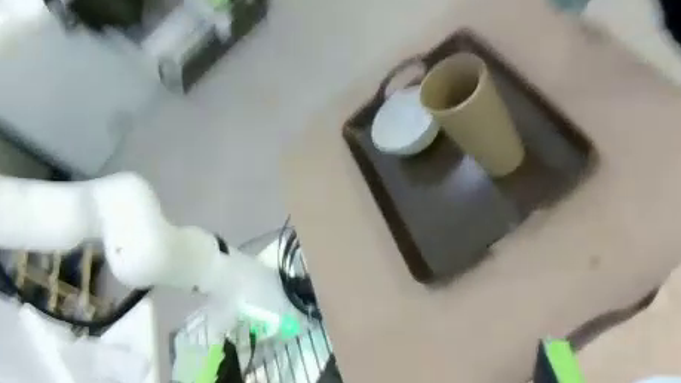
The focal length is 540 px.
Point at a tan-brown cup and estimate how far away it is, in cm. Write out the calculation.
Location: (457, 109)
Endpoints: (445, 131), (504, 102)
Size in pixels = √((504 − 445)² + (131 − 102)²) = 66 px
Physical size ≈ 7.8 cm
Depth = focal length × physical size ÷ size in pixels = 540 × 7.8 ÷ 66 = 63.8 cm
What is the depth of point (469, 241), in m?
0.688
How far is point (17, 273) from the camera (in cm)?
266.6
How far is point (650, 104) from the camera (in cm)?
62.4
